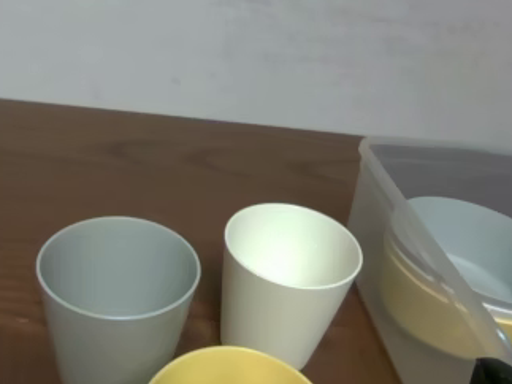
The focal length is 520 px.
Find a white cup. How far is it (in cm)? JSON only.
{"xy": [292, 253], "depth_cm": 32.1}
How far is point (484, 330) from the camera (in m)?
0.23
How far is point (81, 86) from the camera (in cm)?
58.0
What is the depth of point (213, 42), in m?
0.56
